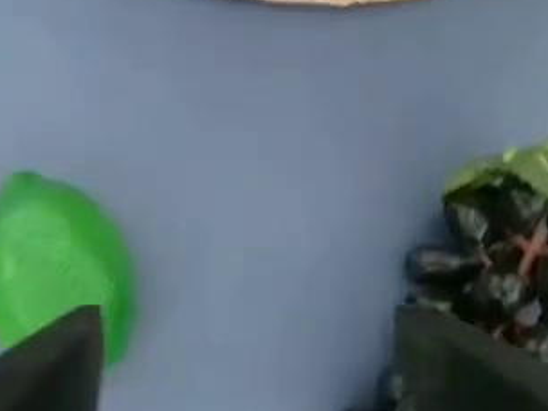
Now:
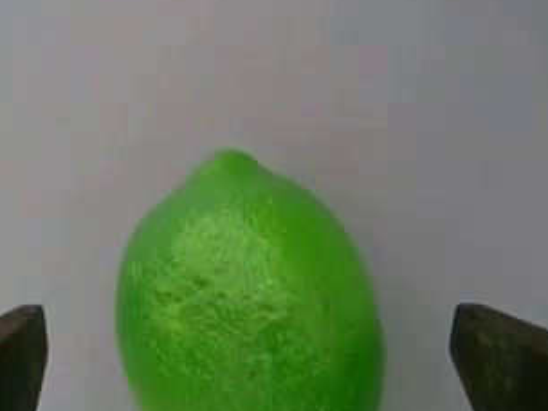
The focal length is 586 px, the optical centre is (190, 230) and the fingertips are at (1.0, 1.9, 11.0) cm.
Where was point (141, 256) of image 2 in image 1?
out of view
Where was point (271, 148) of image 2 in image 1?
[48, 160]
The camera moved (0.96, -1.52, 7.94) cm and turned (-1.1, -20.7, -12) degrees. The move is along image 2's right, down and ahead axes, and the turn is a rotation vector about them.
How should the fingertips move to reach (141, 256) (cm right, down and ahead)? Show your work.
Match in image 1: out of view, so can't triangulate
Estimated depth ~ 11.9 cm
Right of the camera = (x - centre x) * depth / focal length = (141 - 190) * 11.9 / 586 = -1.0 cm
Down from the camera = (y - centre y) * depth / focal length = (256 - 230) * 11.9 / 586 = 0.5 cm
From the fingertips = (right, down, depth) - fingertips = (-1.0, 0.5, 11.9) - (1.0, 1.9, 11.0) = (-2.0, -1.4, 0.9) cm
If I closed now, would that point be between the fingertips? maybe
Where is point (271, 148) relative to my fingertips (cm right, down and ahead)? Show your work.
Match in image 1: (48, 160)
Lens distortion: too large to triangulate
Estimated depth ~ 14.9 cm
Right of the camera = (x - centre x) * depth / focal length = (271 - 190) * 14.9 / 586 = 2.1 cm
Down from the camera = (y - centre y) * depth / focal length = (148 - 230) * 14.9 / 586 = -2.1 cm
From the fingertips = (right, down, depth) - fingertips = (2.1, -2.1, 14.9) - (1.0, 1.9, 11.0) = (1.1, -4.0, 3.9) cm
If I closed now, would that point be between the fingertips? no
